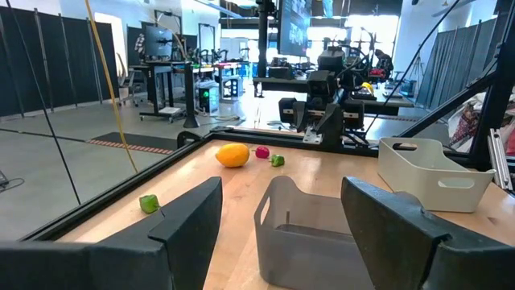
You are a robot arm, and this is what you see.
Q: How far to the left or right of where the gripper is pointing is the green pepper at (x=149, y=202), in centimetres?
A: 19.3 centimetres to the left
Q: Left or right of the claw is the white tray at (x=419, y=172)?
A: right
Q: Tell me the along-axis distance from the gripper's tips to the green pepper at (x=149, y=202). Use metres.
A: 0.274 metres
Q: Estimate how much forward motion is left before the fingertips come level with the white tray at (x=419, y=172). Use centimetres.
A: 30.5 centimetres
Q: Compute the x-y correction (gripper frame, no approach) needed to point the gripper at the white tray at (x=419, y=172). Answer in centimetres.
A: 26.2 centimetres to the right, 13.5 centimetres down
